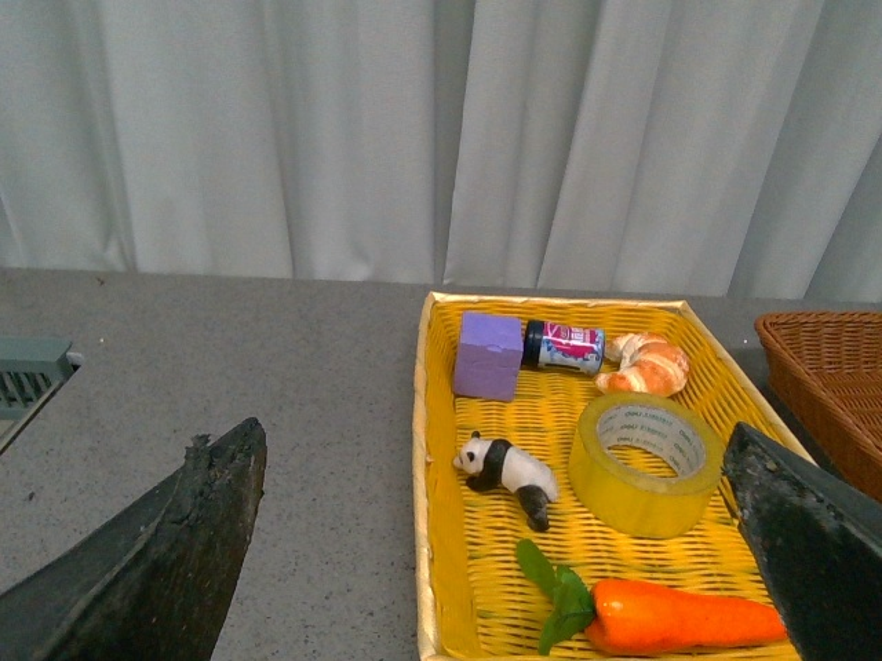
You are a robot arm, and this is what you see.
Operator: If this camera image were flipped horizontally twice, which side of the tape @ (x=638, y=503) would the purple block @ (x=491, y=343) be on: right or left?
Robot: left
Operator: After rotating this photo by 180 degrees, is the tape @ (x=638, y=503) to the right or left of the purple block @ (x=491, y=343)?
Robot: left
